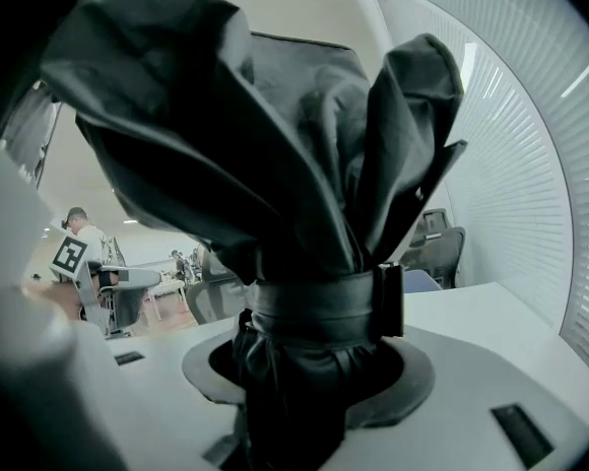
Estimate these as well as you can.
- Where along the depth axis is the spot at (x=427, y=271), counting from the camera (cm)? Tell me briefly.
- Roughly 79.1 centimetres from the viewpoint.
- Depth of the spot at (x=443, y=258) from the viewer (cm)? Tell me briefly.
- Roughly 74.4 centimetres.
- Which of these is closer to the viewer: the spot at (x=427, y=297) or the spot at (x=413, y=253)? Tell me briefly.
- The spot at (x=427, y=297) is nearer.
- How far away from the viewer does the spot at (x=388, y=163) sit (cm)? Tell me briefly.
- It's 6.3 centimetres away.
